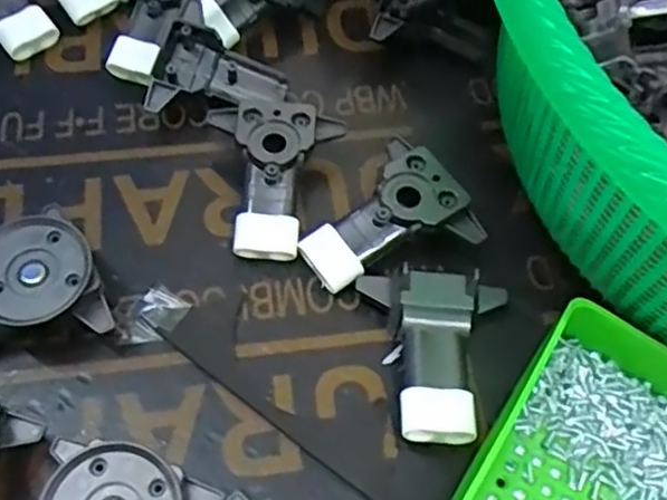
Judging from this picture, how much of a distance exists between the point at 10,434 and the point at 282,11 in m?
0.236

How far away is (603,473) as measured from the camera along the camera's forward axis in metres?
0.249

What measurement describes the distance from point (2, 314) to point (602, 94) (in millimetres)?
206

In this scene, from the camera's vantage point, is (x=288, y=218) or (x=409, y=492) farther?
(x=288, y=218)

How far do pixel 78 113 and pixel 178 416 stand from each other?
15.2 cm

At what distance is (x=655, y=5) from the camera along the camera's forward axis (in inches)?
9.60

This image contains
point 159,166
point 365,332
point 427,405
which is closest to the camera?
point 427,405

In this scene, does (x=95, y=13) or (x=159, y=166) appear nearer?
(x=159, y=166)

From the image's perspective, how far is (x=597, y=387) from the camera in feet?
0.853

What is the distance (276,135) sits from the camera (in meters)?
0.297

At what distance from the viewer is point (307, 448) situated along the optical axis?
0.850 feet

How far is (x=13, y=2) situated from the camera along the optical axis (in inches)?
13.15

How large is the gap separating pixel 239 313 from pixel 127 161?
0.089 meters

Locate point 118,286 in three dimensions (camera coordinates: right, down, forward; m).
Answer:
(-0.086, 0.015, 0.283)

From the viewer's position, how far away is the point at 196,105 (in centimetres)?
32.6

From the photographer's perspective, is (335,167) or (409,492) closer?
(409,492)

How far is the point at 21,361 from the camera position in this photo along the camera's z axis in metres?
0.265

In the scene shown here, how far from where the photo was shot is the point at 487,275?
0.302m

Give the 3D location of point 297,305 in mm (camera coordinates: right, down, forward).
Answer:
(-14, 22, 286)

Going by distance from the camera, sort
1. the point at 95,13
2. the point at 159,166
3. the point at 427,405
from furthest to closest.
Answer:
1. the point at 95,13
2. the point at 159,166
3. the point at 427,405

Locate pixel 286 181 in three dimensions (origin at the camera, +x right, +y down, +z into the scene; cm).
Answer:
(-1.9, -2.8, 29.5)

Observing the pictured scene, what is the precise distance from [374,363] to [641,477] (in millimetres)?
99
